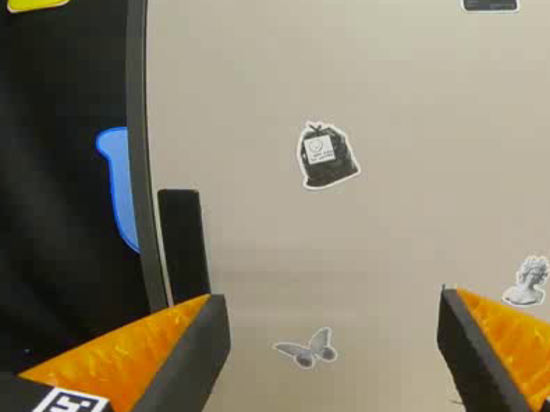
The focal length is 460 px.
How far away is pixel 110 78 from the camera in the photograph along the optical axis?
820 millimetres

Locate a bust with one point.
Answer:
[532, 279]

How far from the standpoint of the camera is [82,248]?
3.004 feet

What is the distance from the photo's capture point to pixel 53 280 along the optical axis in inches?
36.95

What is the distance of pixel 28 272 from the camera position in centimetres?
93.8

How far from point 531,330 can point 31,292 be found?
3.545 feet

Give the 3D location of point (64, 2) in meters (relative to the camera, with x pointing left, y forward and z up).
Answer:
(0.454, 0.784, 0.448)

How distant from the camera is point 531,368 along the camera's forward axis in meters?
0.098

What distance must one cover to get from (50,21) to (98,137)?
299 millimetres

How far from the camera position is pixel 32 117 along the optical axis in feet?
2.809

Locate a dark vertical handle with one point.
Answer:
[183,244]

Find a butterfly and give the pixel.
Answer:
(308, 354)

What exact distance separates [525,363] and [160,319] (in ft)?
0.363

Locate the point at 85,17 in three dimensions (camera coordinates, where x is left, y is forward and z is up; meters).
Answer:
(0.397, 0.791, 0.407)

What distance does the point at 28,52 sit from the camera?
819 millimetres

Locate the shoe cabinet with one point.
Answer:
[379,149]

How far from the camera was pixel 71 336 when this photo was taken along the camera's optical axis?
980mm

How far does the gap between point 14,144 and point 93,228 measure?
0.885 feet
